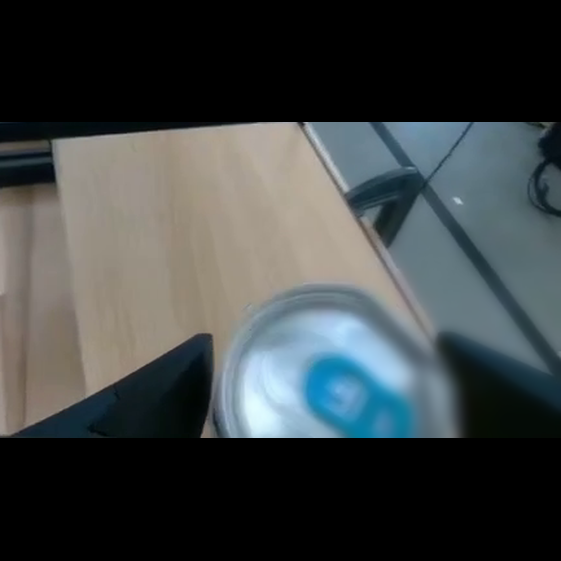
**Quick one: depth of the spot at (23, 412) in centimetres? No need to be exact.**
approximately 24cm

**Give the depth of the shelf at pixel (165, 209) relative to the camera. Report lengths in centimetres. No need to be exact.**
approximately 29cm

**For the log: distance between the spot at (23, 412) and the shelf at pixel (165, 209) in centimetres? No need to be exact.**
approximately 15cm

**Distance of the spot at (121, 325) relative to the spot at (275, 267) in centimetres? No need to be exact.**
approximately 10cm

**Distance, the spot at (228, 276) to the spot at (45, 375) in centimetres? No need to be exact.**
approximately 13cm

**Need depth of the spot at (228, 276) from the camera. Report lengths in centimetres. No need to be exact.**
approximately 26cm

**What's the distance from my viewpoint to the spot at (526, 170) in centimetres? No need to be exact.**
approximately 194cm

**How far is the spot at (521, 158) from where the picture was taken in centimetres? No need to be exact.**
approximately 199cm

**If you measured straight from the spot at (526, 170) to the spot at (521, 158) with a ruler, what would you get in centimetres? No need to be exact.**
approximately 9cm

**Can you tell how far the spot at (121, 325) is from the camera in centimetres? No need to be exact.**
approximately 23cm

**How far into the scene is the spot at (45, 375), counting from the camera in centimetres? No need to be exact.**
approximately 26cm

